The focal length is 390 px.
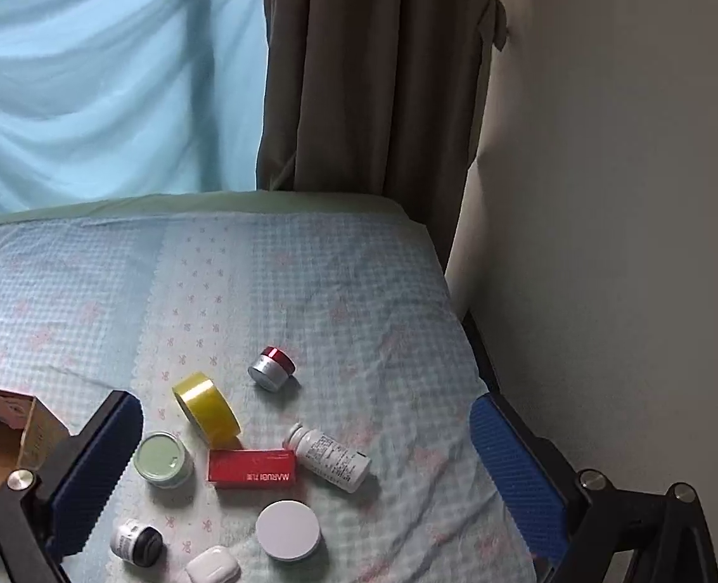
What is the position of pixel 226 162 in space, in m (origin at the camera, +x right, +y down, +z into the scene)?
(-0.361, -0.361, 0.994)

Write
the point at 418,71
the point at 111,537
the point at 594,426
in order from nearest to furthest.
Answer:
1. the point at 111,537
2. the point at 594,426
3. the point at 418,71

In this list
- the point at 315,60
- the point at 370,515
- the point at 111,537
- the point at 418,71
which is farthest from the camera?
the point at 418,71

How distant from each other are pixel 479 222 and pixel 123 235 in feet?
2.549

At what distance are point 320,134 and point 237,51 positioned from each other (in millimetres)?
327

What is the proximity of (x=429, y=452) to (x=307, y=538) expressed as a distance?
20.0 cm

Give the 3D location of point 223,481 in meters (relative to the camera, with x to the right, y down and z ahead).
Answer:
(-0.150, 0.221, 0.391)

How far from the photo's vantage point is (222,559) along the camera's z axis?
0.340 metres

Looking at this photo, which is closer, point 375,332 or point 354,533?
point 354,533

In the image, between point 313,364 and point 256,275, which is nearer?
point 313,364

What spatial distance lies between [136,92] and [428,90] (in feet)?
2.377

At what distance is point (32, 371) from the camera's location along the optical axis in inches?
17.77

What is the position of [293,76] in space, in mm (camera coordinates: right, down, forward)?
(-115, -419, 668)

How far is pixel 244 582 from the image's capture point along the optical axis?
333 mm

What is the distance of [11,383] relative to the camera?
0.426 meters

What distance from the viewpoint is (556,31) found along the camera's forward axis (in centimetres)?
48.2

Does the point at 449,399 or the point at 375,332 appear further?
the point at 375,332

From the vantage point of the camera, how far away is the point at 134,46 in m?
0.696

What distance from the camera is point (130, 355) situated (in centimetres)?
51.3

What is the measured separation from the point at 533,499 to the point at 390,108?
2.687 feet

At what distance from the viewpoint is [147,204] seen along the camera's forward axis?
766 mm

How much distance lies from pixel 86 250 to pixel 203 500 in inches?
22.02

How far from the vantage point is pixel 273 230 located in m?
0.739
